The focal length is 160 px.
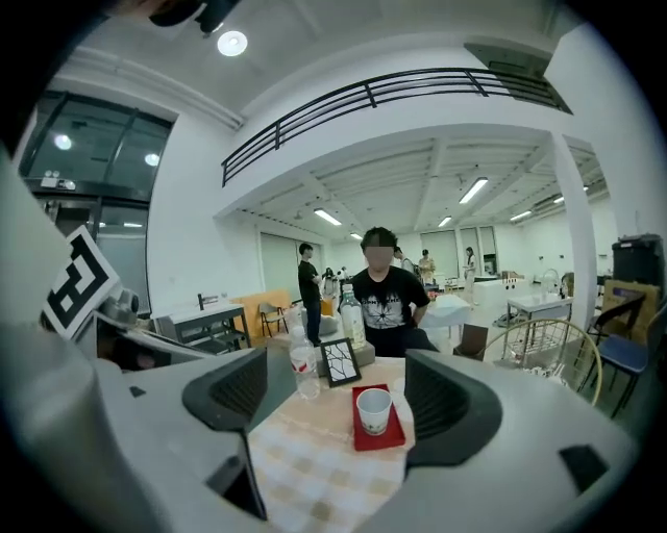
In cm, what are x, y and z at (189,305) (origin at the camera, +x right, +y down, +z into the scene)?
(-235.8, 56.6, 199.5)

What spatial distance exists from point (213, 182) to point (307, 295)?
2886mm

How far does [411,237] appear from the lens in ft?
16.115

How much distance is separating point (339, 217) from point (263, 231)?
201.1 centimetres

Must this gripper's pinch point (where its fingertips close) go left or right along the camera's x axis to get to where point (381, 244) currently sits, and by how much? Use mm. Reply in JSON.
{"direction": "right", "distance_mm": 252}

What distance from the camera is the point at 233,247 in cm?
285.4

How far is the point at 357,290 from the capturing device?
898mm

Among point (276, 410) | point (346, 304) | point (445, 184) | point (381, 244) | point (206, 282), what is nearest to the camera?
point (276, 410)

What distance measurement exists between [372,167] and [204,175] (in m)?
3.075

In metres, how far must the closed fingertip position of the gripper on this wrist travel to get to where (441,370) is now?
0.076

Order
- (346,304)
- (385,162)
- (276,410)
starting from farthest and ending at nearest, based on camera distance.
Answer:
(385,162) > (346,304) > (276,410)

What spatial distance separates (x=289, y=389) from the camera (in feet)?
4.351

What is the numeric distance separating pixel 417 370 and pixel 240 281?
3.481m

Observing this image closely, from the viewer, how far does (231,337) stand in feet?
4.684

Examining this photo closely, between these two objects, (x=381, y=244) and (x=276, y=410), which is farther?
(x=381, y=244)

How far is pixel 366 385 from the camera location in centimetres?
41.6

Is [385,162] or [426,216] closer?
[385,162]

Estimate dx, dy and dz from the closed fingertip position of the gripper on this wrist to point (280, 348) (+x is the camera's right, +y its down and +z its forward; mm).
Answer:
(-887, 1250, 2311)

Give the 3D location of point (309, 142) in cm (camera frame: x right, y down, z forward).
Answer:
(-30.4, -156.2, 158.3)

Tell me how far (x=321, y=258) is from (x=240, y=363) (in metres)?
5.248

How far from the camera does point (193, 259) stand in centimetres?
212.3

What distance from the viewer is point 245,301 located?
2.929 meters

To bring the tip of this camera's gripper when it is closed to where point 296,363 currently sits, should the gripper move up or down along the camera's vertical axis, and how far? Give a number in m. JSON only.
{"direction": "down", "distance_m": 0.193}

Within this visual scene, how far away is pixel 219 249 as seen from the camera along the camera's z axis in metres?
2.569

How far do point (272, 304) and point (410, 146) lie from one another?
3958 millimetres

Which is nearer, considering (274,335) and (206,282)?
(206,282)

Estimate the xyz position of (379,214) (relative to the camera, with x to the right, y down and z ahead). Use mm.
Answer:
(1306, -1598, 4260)
